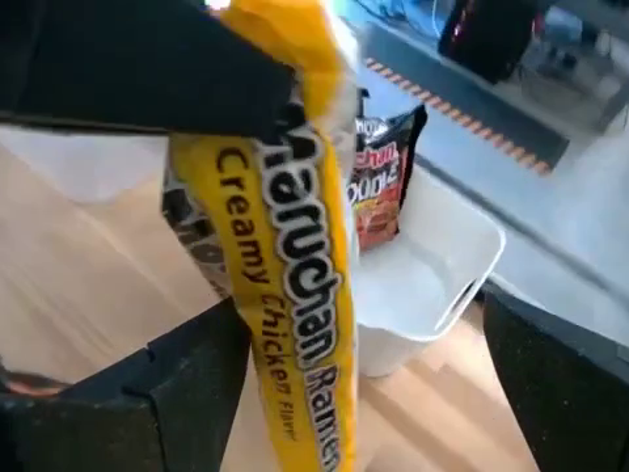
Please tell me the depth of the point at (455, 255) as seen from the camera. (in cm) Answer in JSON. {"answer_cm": 32.2}
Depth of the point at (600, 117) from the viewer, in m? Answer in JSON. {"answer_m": 2.584}
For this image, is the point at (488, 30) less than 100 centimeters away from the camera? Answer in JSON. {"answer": false}
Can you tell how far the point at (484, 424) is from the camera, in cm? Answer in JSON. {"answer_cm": 30.1}
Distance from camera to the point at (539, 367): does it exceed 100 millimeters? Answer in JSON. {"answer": false}
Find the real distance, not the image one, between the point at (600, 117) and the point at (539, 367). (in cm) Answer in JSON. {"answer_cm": 315.8}
